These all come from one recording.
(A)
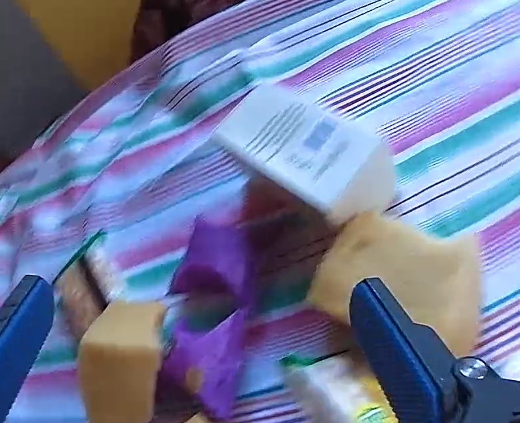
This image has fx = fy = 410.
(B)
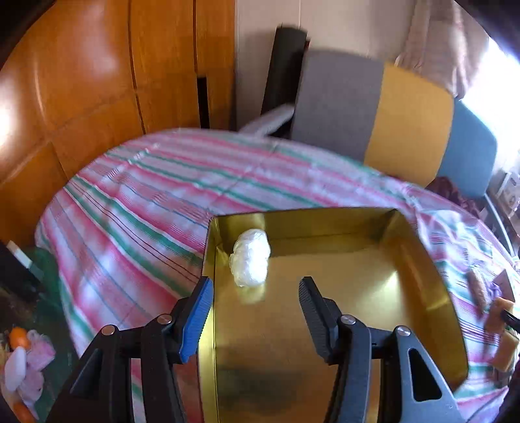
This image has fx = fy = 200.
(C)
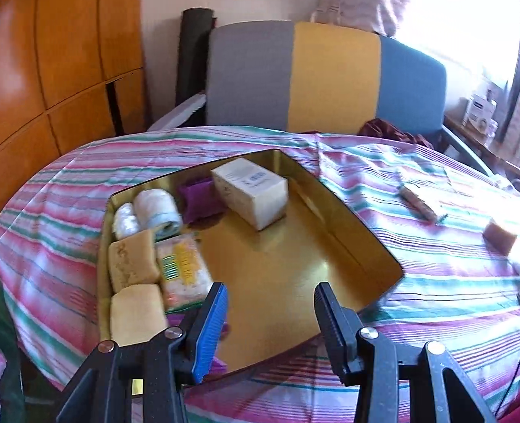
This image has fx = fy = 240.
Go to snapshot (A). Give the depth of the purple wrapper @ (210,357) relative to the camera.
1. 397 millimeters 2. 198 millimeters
2
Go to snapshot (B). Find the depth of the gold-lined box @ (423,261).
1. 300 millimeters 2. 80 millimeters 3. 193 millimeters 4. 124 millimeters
3
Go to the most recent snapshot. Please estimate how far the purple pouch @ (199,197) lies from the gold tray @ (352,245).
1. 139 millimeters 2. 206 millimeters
2
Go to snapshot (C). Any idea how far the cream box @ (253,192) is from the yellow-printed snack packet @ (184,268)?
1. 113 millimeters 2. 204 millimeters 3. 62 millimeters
1
